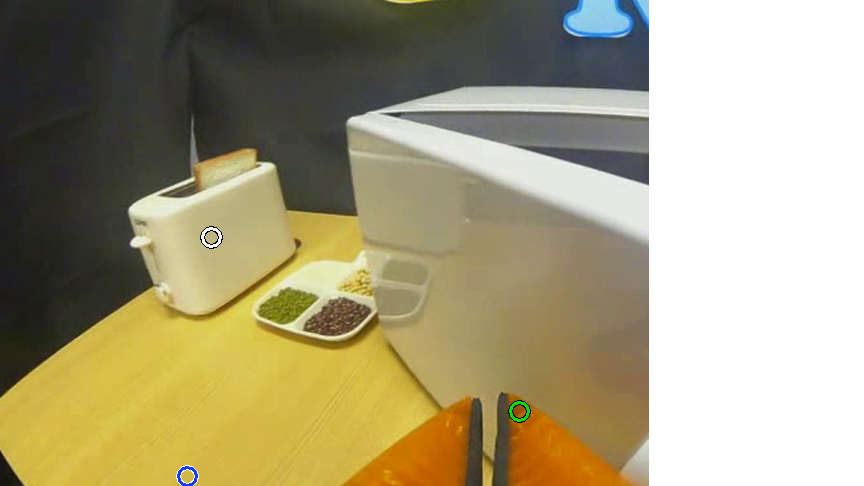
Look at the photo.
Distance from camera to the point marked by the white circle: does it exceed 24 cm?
Yes.
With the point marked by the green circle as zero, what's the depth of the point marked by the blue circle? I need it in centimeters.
18
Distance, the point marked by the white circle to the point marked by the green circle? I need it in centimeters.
45
